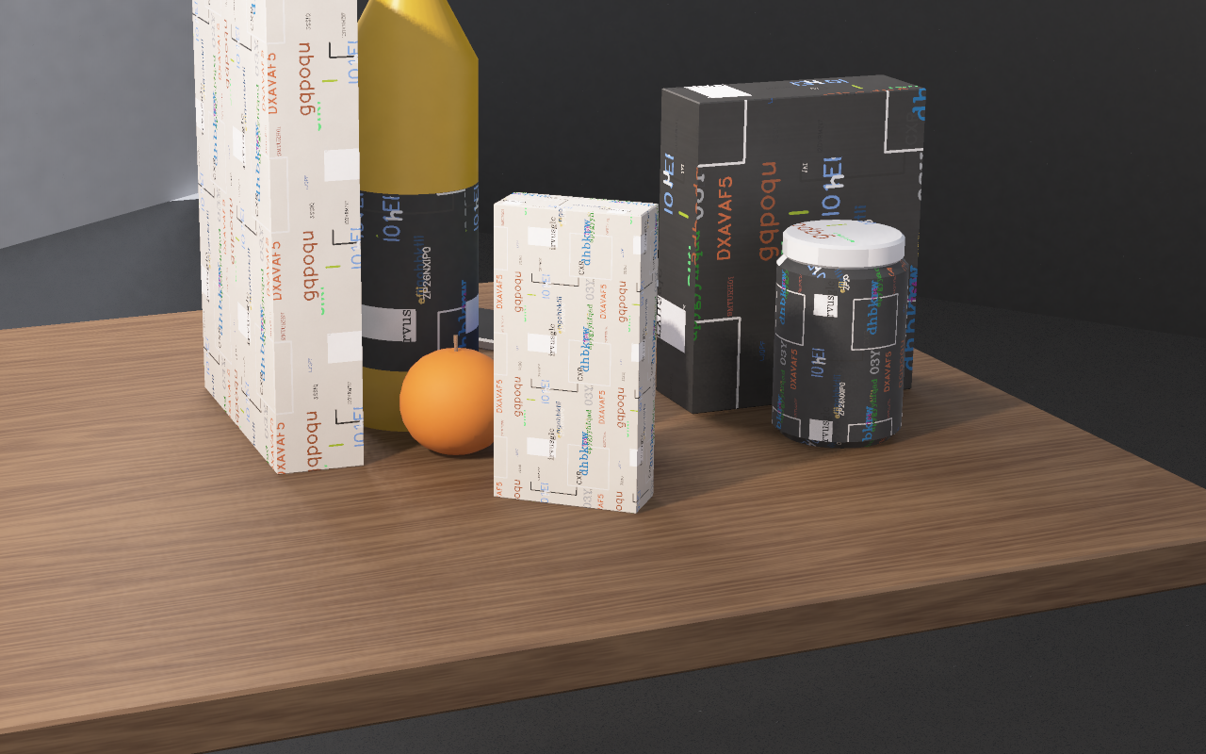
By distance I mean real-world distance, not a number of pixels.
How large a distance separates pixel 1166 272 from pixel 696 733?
2238 millimetres

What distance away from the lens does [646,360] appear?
1466 millimetres

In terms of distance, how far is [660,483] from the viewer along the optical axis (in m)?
1.530

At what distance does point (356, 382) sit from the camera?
1539 millimetres

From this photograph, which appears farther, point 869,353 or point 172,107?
point 172,107

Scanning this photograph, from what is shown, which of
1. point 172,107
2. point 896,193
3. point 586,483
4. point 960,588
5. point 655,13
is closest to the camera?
point 960,588

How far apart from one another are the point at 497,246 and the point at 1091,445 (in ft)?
1.379

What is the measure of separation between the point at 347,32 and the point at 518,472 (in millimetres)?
276

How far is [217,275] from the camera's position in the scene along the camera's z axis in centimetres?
164.3

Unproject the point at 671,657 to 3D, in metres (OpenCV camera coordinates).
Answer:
(0.036, 0.146, 1.321)

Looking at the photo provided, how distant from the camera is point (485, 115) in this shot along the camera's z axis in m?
5.850

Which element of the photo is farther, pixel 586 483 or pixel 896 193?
pixel 896 193

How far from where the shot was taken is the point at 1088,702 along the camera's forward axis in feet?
11.007

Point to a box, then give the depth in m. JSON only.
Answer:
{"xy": [575, 351], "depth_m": 1.461}

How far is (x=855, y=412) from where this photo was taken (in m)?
1.589

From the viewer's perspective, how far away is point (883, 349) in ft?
5.200

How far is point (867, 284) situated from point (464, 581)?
0.353m

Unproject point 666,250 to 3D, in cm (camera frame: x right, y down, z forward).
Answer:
(4.2, -8.4, 167.8)
